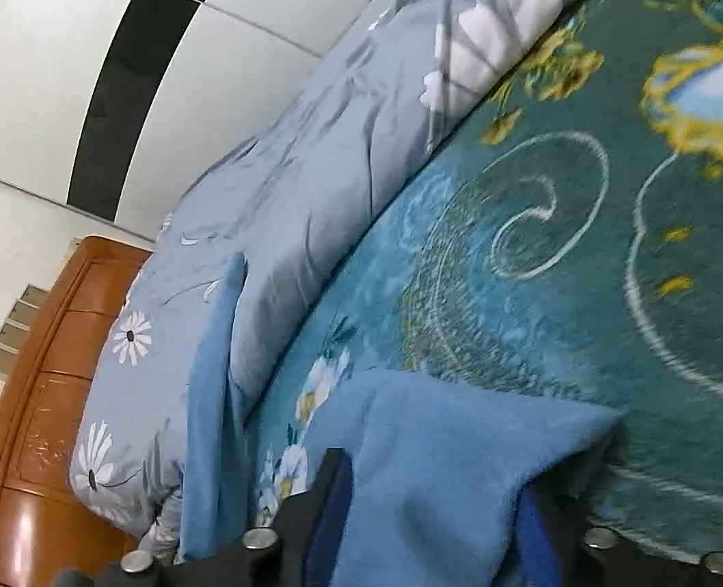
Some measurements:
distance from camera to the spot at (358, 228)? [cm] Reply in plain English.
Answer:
33.5 cm, roughly.
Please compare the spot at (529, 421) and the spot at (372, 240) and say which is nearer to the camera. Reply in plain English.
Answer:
The spot at (529, 421).
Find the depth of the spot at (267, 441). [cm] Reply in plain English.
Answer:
It's 40.0 cm away.
